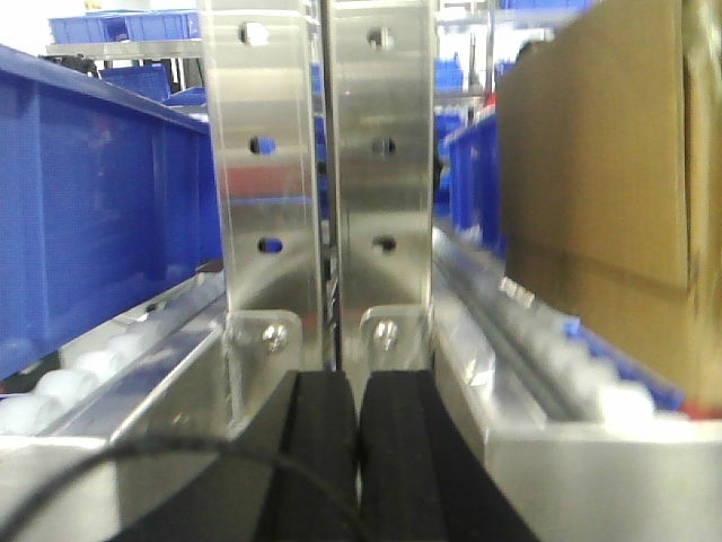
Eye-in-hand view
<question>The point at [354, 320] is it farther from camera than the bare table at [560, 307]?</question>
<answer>can't see any bare table</answer>
<question>please estimate depth for the point at [677, 108]
I need it in cm.</question>
<answer>24.3</answer>
<question>Can you see whether the side bin at [103, 226] or the point at [394, 50] is farther from the camera?</question>
<answer>side bin at [103, 226]</answer>
